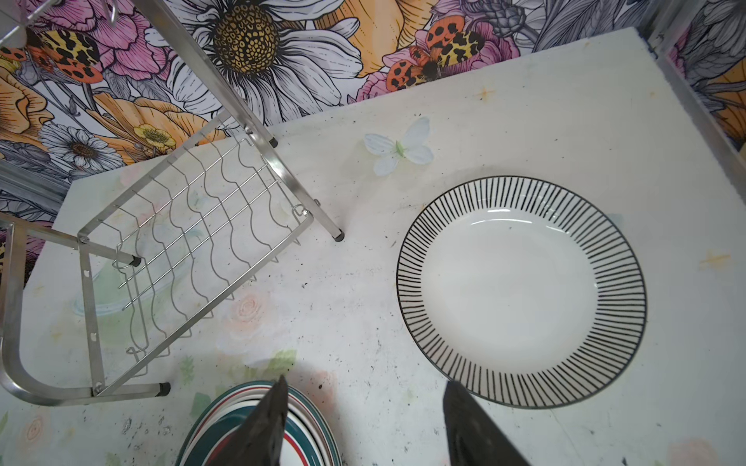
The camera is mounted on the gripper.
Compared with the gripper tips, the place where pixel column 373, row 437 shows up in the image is lower.
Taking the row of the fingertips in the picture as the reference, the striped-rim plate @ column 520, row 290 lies above it.
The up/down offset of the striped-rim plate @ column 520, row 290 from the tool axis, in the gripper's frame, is 0.067m down.
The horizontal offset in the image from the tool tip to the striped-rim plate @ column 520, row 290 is 0.159m to the right.
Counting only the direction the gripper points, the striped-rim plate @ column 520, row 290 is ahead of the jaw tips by 0.153m.
